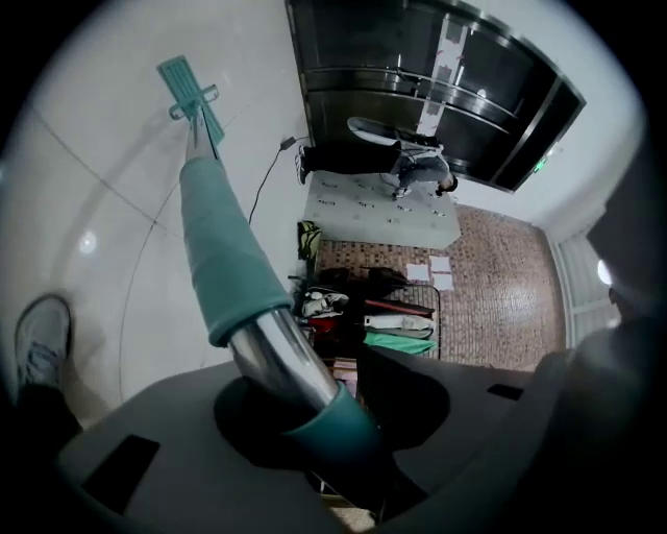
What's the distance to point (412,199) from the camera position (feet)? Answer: 5.7 feet.
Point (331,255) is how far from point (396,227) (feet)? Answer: 2.6 feet.
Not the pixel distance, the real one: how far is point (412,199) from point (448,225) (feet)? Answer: 1.9 feet.
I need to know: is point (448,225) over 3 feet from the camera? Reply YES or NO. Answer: YES.
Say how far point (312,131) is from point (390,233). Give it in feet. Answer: 4.9 feet.
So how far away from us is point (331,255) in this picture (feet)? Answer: 6.0 feet.
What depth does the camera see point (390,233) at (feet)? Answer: 5.7 feet.
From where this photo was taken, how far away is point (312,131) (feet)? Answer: 4.8 feet.
